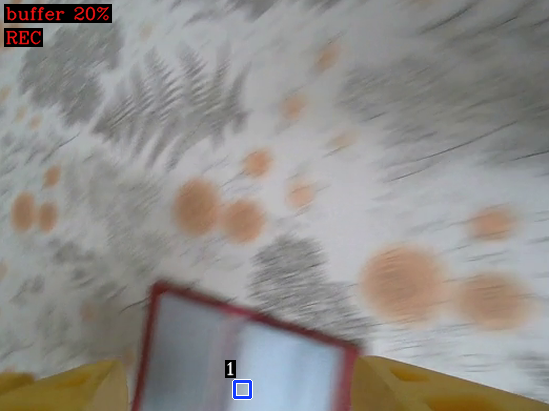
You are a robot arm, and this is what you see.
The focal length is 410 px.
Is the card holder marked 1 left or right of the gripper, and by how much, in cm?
Right by 0.5 cm

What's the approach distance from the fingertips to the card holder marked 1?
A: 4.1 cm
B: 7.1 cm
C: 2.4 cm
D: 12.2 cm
D

